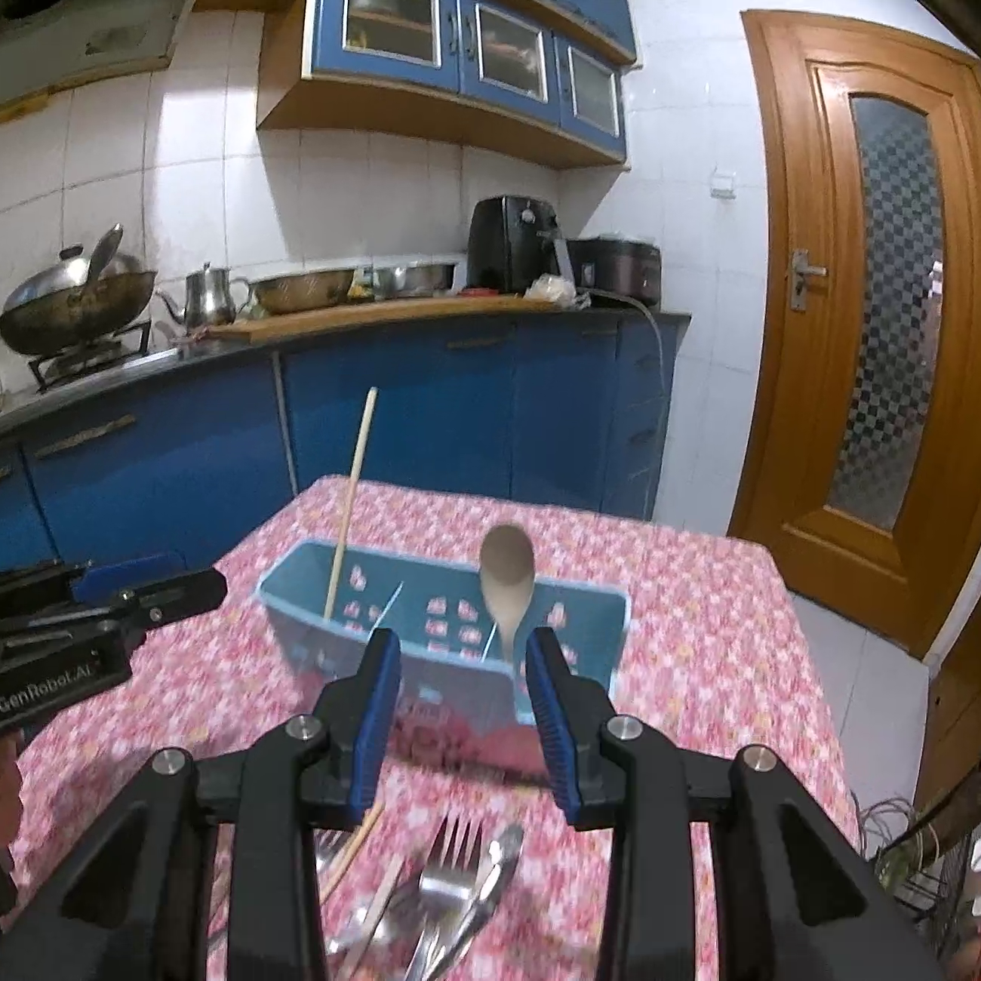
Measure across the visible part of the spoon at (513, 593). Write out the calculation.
Real size ≈ 2.6 cm
Edge pixels: (482, 593), (532, 593)
Size in the image = 532 − 482 = 50 px
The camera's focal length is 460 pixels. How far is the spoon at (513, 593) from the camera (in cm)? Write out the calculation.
Depth = focal length × real size ÷ size in the image = 460 × 2.6 ÷ 50 = 23.9 cm
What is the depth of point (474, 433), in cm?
88.7
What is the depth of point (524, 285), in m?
1.050
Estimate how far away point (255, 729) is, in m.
0.272
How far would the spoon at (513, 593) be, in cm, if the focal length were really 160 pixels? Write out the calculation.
Depth = focal length × real size ÷ size in the image = 160 × 2.6 ÷ 50 = 8.3 cm
